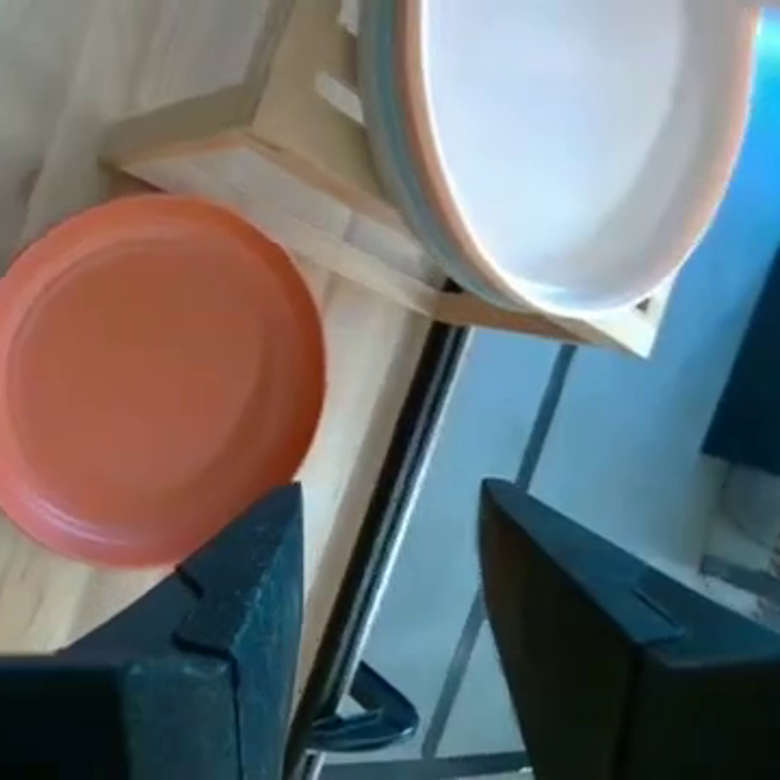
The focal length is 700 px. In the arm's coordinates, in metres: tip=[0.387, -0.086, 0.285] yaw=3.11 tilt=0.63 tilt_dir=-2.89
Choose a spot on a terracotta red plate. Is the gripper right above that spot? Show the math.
Terracotta red plate: pixel (146, 380)
Spot straight below the gripper: (17, 336)
Offset right in the picture ≈ 0.066 m
Offset up in the picture ≈ -0.029 m
Picture right, in the arm's axes = (cos(yaw), sin(yaw)) = (cos(3.11), sin(3.11)) = (-1.000, 0.032)
Picture up, in the arm's axes = (-sin(yaw), cos(yaw)) = (-0.032, -1.000)
Move = offset right · picture right + offset up · picture up = 0.066 · (-1.000, 0.032) + (-0.029) · (-0.032, -1.000) = (-0.065, 0.031) m
Goal = tip + move = (0.387, -0.086) + (-0.065, 0.031) = (0.322, -0.055) m
Distance to move = √((-0.065)² + 0.031²) = 0.072 m
Lined up (within 0.02 m)? 0.072 ≥ 0.02, so no
